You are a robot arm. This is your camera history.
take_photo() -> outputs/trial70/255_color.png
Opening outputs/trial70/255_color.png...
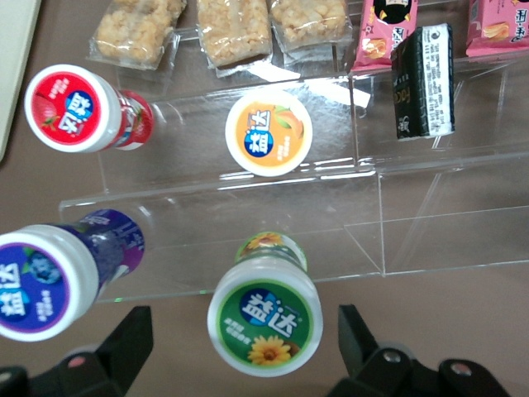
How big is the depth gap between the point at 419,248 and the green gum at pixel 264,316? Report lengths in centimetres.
22.5

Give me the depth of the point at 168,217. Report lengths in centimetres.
23.2

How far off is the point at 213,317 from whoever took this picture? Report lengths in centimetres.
14.9

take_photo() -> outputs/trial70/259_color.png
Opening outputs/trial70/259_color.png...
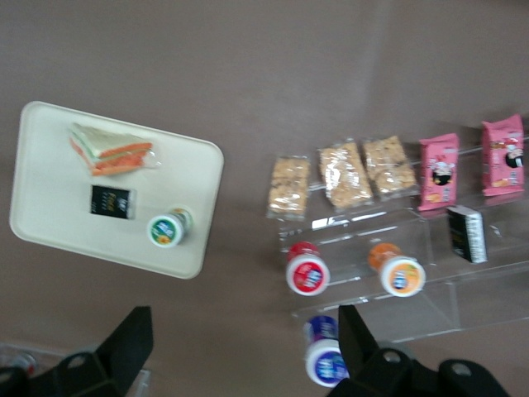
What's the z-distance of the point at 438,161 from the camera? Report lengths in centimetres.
50.5

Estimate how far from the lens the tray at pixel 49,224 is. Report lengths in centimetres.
61.2

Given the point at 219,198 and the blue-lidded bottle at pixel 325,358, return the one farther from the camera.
point at 219,198

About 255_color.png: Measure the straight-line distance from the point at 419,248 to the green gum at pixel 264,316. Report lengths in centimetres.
28.7

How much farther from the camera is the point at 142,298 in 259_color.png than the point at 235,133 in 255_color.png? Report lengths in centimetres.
43.1

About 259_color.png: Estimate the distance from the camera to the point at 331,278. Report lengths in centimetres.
60.6

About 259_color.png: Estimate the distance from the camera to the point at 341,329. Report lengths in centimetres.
13.4

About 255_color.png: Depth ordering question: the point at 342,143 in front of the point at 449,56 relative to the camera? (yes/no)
No

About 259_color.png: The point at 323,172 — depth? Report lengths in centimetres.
55.2

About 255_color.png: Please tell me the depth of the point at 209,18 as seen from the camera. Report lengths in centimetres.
31.9

